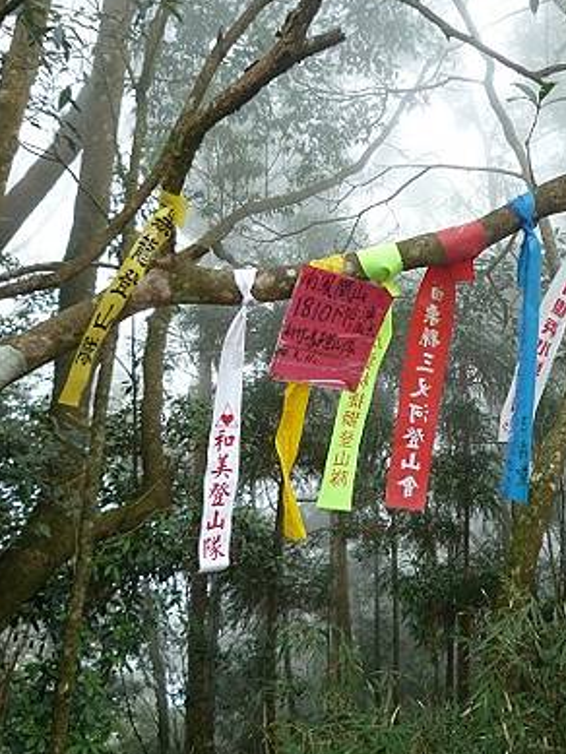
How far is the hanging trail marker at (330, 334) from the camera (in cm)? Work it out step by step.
Edges: (348, 275), (313, 385)
True span across the view ~ 26.2 cm
Span in the image = sqrt((348 - 313)**2 + (385 - 275)**2) = 115 px
Focal length ~ 850 px
Depth = focal length * true span / span in the image = 850 * 26.2 / 115 = 193.7 cm
